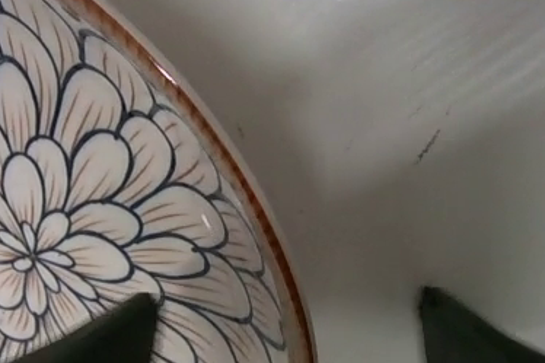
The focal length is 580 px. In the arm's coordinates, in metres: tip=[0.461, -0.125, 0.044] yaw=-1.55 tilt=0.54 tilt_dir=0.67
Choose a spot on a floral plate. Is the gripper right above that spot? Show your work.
Floral plate: pixel (35, 178)
Spot straight below the gripper: (305, 277)
Offset right in the image ≈ -0.080 m
Offset up in the image ≈ 0.024 m
Image right, in the arm's axes = (cos(yaw), sin(yaw)) = (cos(-1.55), sin(-1.55)) = (0.021, -1.000)
Image up, in the arm's axes = (-sin(yaw), cos(yaw)) = (1.000, 0.021)
Move = offset right × image right + offset up × image up = -0.080 × (0.021, -1.000) + 0.024 × (1.000, 0.021) = (0.022, 0.081) m
Goal = tip + move = (0.461, -0.125) + (0.022, 0.081) = (0.483, -0.044) m
Distance to move = √(0.022² + 0.081²) = 0.084 m
Lined up (within 0.02 m)? 0.084 ≥ 0.02, so no
